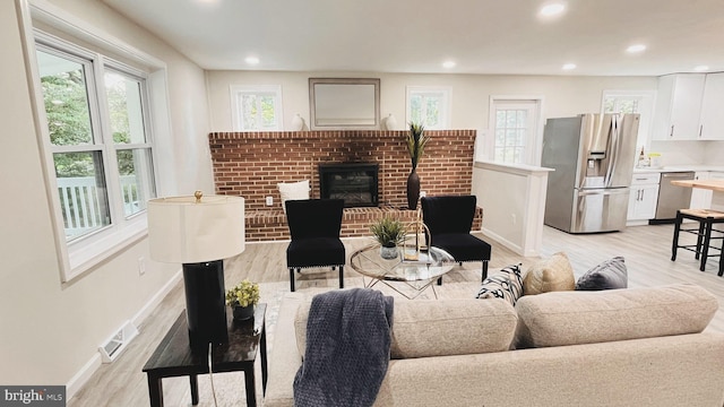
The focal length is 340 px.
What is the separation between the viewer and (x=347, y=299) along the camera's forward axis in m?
1.17

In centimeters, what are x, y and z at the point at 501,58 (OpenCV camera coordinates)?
(176, -183, 427)

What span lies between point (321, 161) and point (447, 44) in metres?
2.40

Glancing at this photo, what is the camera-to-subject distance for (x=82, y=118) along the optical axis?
2.36m

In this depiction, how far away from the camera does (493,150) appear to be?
5.71 meters

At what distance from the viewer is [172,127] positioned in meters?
3.44

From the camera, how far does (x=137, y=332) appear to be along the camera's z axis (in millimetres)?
2488

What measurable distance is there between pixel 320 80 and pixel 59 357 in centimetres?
431

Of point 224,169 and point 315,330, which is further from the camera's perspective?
point 224,169

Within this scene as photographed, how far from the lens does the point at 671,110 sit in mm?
5484

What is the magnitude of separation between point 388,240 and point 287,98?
3.32 metres

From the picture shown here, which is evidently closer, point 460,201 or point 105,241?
point 105,241

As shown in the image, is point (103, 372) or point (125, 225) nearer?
point (103, 372)

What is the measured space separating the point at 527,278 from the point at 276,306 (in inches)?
79.9

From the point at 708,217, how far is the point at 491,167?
2.27 meters

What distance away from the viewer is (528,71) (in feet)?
16.9

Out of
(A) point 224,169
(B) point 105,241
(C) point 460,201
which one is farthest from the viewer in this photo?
(A) point 224,169

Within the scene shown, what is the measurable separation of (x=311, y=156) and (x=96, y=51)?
9.65ft

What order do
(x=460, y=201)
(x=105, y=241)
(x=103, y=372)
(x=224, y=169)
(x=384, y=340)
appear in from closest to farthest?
(x=384, y=340) → (x=103, y=372) → (x=105, y=241) → (x=460, y=201) → (x=224, y=169)

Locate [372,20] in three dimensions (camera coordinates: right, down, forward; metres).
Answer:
(0.09, -1.55, 2.88)

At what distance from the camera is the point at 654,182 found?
536 cm

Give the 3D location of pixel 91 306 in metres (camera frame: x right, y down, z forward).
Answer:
(-1.68, 0.64, 2.10)

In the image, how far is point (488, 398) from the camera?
44.3 inches
